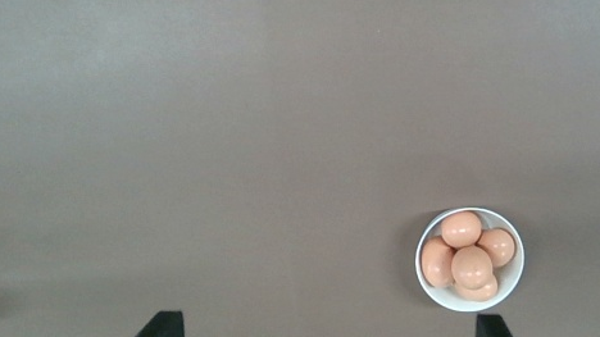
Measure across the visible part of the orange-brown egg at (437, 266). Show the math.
True size ~ 5.2 cm
Opposite edges: (437, 237), (437, 286)
Size in the image = 286 - 237 = 49 px
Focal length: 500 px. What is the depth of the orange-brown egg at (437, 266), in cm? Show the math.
Distance = focal length * true size / size in the image = 500 * 5.2 / 49 = 53.1 cm
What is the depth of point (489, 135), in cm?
56.7
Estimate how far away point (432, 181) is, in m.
0.573
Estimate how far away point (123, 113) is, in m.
0.559
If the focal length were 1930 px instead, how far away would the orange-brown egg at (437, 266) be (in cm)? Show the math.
Distance = focal length * true size / size in the image = 1930 * 5.2 / 49 = 204.8 cm
